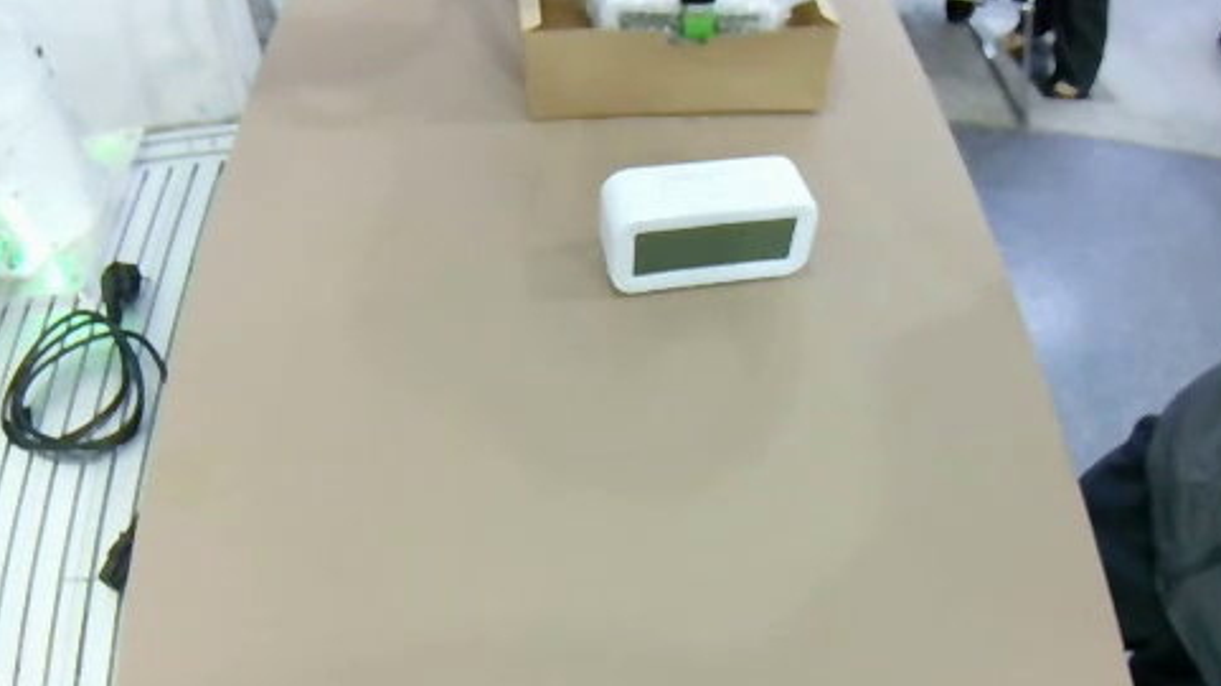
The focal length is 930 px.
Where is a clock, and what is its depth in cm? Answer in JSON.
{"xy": [717, 222], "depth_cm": 56.7}
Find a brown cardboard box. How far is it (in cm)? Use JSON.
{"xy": [582, 72], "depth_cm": 65.9}
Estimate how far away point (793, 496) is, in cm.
54.6
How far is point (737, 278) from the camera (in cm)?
61.8
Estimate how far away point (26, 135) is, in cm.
66.9
